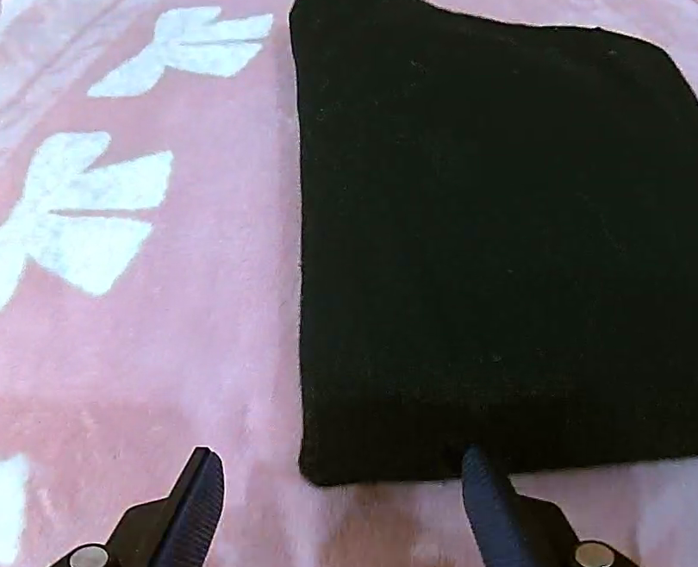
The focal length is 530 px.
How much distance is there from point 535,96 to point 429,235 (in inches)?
3.71

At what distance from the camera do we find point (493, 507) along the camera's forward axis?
0.095 metres

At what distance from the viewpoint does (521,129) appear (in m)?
0.197

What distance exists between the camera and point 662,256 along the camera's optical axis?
0.532ft

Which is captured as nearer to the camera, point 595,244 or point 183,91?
point 595,244

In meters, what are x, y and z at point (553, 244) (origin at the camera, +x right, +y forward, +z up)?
(0.068, 0.166, 0.014)

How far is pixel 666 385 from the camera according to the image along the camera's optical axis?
14.0 centimetres

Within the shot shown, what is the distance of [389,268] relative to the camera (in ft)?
0.536

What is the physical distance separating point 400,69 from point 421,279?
4.42 inches

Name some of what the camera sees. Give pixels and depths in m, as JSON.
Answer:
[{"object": "black garment", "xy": [532, 231], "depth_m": 0.169}]

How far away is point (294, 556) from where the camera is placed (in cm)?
13.3

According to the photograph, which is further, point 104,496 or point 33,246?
point 33,246

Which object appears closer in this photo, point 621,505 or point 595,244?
point 621,505

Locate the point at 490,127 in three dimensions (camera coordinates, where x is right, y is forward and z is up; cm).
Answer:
(5.6, 19.8, 6.2)

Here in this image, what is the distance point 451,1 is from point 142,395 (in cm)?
32.0

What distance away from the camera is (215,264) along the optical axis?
192 millimetres

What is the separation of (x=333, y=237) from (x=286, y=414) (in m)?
0.059

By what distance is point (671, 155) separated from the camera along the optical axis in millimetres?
190
